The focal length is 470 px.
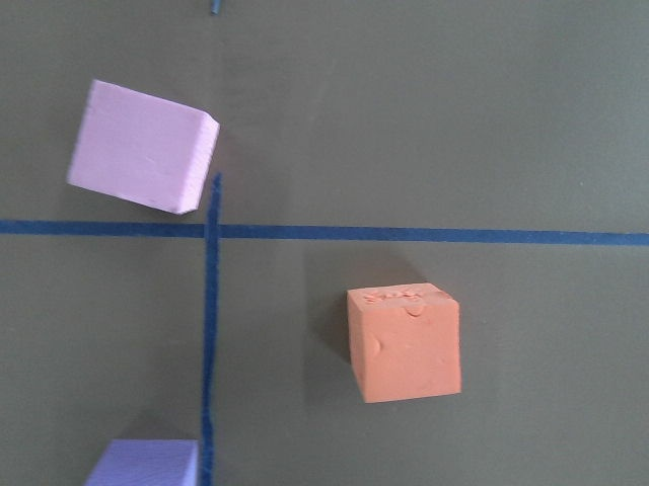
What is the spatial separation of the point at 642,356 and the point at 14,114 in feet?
1.62

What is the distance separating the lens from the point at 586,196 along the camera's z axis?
353 mm

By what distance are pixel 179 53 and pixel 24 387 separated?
255mm

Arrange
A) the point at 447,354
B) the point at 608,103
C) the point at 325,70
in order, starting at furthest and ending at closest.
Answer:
the point at 608,103
the point at 325,70
the point at 447,354

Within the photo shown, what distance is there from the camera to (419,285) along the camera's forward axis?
34.3cm

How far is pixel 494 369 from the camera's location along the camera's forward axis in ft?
1.19

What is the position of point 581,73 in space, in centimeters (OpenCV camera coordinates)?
(18.6, -12.4, 33.9)

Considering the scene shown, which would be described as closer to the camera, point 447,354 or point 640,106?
point 447,354

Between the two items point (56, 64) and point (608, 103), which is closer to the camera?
point (56, 64)

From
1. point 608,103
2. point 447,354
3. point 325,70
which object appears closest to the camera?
point 447,354

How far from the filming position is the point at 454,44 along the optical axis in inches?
12.91

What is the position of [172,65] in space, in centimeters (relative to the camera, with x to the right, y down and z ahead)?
(-10.0, -11.9, 31.2)

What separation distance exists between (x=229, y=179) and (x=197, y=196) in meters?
0.03

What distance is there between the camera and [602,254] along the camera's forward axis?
0.36 metres

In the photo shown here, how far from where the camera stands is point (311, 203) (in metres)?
0.33

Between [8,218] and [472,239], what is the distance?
32.3 centimetres

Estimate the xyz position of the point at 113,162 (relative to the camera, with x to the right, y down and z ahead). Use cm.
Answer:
(-11.6, -4.6, 25.9)

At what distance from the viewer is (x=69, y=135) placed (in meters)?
0.31

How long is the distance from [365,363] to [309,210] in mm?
113

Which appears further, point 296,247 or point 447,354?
point 296,247

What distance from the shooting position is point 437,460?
36.7 cm

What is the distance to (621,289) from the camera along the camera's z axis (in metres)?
0.37

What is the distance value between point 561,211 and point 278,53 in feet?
0.77
